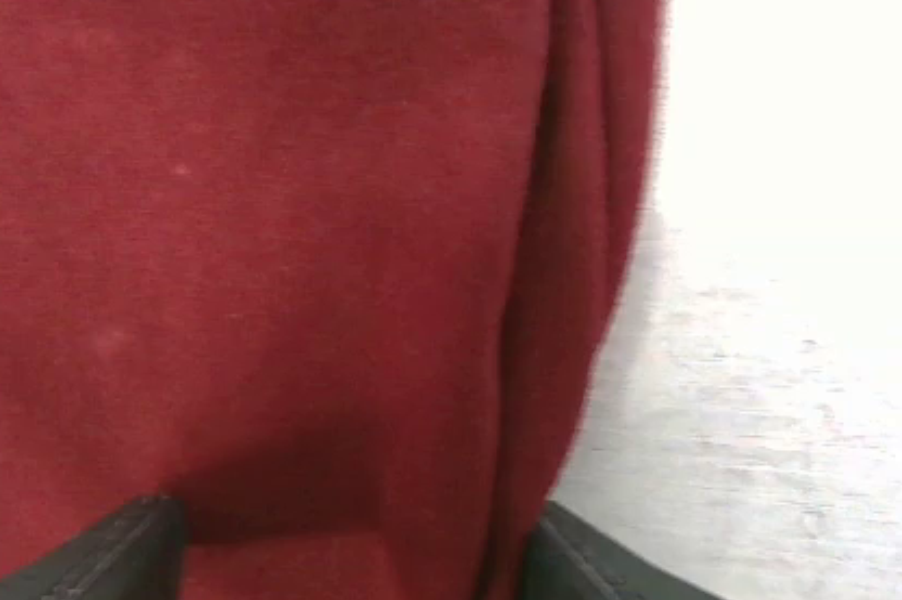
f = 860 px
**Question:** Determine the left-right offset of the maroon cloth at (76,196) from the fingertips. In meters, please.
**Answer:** left 0.04 meters

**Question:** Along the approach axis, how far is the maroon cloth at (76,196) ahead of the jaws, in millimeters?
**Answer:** 35 millimeters

